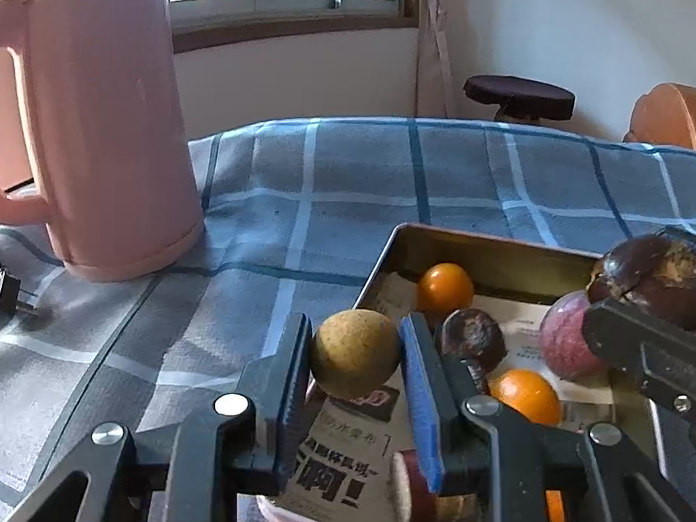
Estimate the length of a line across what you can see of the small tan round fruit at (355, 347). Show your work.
True size ≈ 2.5 cm
Endpoints: (355, 309), (355, 398)
Size in the image = 398 - 309 = 89 px
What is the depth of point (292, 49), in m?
1.46
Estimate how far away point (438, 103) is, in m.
2.45
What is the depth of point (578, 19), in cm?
199.8
